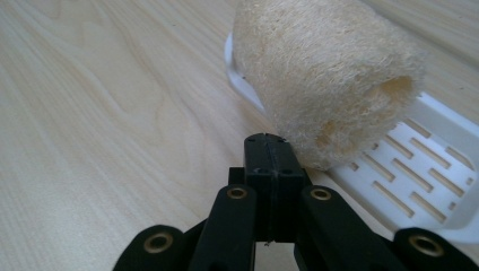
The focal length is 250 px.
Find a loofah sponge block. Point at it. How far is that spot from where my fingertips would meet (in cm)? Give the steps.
Where the fingertips would meet: pixel (258, 149), depth ≈ 11.2 cm
Loofah sponge block: pixel (330, 63), depth ≈ 8.8 cm
Ahead = object depth - fingertip depth = 8.8 - 11.2 = -2.4 cm
Right of the fingertips ≈ 2.4 cm
Down from the fingertips ≈ -3.2 cm
Distance = √(ahead² + right² + down²) = √((-2.4)² + 2.4² + (-3.2)²) = 4.7 cm
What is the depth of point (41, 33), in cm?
18.4
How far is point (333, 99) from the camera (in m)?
0.092
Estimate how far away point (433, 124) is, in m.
0.133
